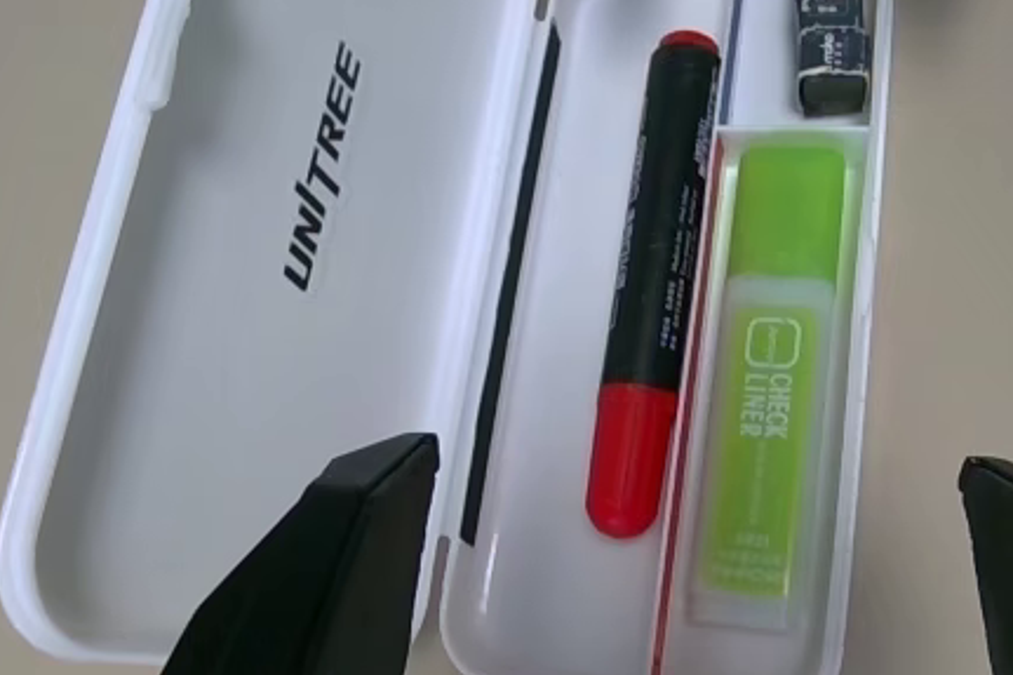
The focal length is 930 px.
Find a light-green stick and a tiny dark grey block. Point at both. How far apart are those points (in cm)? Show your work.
Light-green stick: at (776, 379), depth ≈ 20.3 cm
Tiny dark grey block: at (830, 22), depth ≈ 22.2 cm
Offset in the image plane ≈ 8.9 cm
Depth offset = 22.2 - 20.3 = 1.9 cm
Distance = √(offset in the image plane² + depth offset²) = √(8.9² + 1.9²) = 9.1 cm
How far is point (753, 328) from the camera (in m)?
0.207
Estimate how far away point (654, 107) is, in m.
0.226
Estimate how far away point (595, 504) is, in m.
0.206
